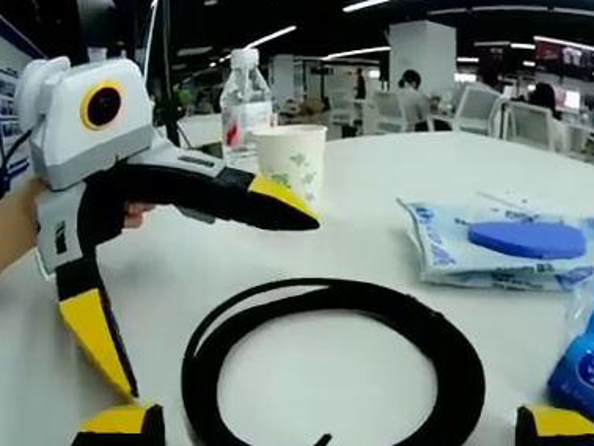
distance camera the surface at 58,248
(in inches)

From the lens, the surface at 58,248 is about 5.2 inches away.

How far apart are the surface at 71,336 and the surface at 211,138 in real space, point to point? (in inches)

The vector from the surface at 71,336 to the surface at 211,138 has a length of 76.5 inches.

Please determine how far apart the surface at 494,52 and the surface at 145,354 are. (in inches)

As the crow flies, the surface at 494,52 to the surface at 145,354 is 142.7 inches.

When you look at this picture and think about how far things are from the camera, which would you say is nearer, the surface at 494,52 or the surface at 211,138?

Of the surface at 494,52 and the surface at 211,138, the shallower in depth is the surface at 211,138.

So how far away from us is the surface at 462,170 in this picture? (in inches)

The image puts the surface at 462,170 at a depth of 18.9 inches.

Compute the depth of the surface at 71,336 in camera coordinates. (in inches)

The surface at 71,336 is at a depth of 7.0 inches.

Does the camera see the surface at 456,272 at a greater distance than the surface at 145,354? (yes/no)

yes

